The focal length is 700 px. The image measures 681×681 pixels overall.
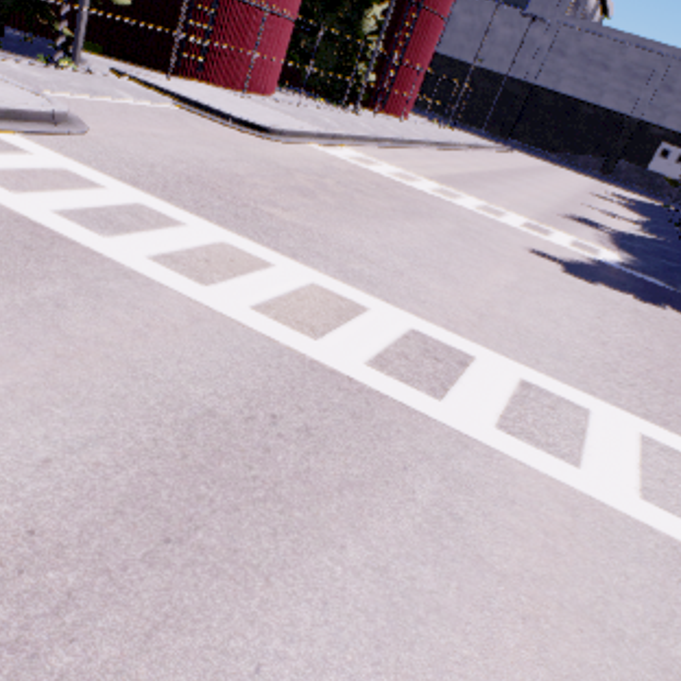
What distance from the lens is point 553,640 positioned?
4208mm

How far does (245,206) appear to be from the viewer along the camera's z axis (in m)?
12.0

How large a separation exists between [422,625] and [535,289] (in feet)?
35.1

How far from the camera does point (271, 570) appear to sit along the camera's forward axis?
12.5 feet

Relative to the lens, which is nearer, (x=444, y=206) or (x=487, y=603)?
(x=487, y=603)

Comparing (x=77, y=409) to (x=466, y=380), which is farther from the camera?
(x=466, y=380)

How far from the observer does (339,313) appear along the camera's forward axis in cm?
853

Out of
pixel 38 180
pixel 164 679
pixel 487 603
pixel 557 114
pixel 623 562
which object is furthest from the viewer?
pixel 557 114

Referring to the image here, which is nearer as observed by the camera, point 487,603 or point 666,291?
point 487,603

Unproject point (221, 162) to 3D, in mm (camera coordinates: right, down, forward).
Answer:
(-2530, -3550, 14867)

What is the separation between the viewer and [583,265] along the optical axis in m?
18.6

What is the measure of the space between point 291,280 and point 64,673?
6.76 metres

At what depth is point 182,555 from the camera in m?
3.64

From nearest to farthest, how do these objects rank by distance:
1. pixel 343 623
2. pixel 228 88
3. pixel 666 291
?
pixel 343 623
pixel 666 291
pixel 228 88

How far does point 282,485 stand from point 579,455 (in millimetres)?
3628

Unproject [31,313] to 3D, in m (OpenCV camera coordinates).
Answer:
(-2.60, -0.23, 5.64)

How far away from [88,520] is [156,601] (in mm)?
666

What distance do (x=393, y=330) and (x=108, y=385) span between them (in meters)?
4.33

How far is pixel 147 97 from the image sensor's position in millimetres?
19499

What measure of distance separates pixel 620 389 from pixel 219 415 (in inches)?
250

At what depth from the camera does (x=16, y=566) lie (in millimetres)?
3102

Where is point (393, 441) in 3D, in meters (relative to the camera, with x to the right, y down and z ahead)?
(0.42, 0.87, 5.90)

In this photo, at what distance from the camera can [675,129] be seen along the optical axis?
71.1 metres
